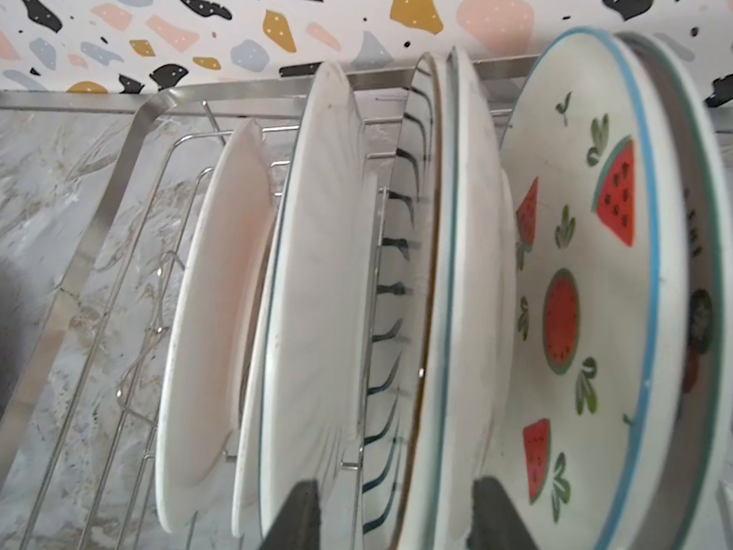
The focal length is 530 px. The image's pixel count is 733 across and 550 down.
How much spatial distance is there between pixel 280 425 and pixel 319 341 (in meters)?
0.03

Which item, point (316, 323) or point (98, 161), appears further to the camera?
point (98, 161)

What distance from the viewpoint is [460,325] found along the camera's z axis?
0.13 meters

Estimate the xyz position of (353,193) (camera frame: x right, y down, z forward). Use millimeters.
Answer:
(-4, -28, 192)

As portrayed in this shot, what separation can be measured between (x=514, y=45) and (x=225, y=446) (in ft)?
1.09

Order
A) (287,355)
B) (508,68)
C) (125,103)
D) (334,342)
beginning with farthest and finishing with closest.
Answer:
(125,103)
(508,68)
(334,342)
(287,355)

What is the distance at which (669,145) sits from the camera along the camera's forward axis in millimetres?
130

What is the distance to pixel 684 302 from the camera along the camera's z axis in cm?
12.3

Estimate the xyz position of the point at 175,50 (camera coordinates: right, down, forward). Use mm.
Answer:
(-176, -196, 480)

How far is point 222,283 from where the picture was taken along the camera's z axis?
0.657 feet

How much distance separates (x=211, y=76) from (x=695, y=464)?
1.607 ft

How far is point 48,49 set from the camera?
515 millimetres

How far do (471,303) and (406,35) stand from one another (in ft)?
1.08

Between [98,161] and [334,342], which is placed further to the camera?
[98,161]

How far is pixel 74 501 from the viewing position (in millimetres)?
356

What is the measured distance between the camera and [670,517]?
0.452 feet

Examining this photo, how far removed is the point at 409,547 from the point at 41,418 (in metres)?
0.33

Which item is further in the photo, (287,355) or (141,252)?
(141,252)

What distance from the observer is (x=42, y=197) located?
0.48m

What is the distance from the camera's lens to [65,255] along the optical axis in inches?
17.55

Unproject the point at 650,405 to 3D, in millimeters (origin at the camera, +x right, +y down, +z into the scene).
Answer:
(67, 28, 124)

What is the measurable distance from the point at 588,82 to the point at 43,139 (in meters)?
0.51

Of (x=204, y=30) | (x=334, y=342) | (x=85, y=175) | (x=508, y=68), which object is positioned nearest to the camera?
(x=334, y=342)
